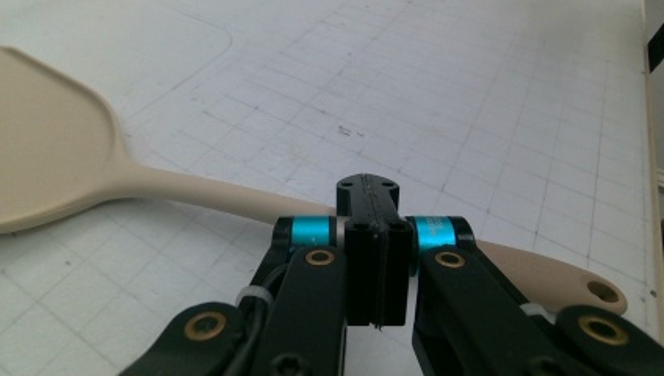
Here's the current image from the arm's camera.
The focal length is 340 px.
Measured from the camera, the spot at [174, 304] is 13.2cm away.
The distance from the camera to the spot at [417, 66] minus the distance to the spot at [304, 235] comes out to 16.5cm.
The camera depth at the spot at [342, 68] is 23.8cm.
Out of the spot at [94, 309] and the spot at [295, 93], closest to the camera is the spot at [94, 309].
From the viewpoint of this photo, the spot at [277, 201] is 13.4cm away.
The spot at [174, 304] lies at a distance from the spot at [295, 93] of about 14.2cm.
